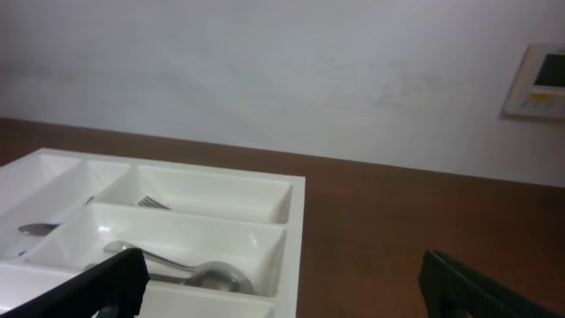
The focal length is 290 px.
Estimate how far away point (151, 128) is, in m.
0.67
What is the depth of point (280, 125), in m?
0.62
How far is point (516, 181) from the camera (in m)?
0.60
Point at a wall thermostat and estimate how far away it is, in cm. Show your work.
Location: (536, 96)
Opposite edges: (533, 116), (537, 44)
Span in the image = √((537 - 533)² + (116 - 44)²) = 72 px
Real span ≈ 13.0 cm
Depth = focal length × real span / span in the image = 290 × 13.0 / 72 = 52.4 cm
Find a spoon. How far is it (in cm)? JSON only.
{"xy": [216, 275], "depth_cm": 31.0}
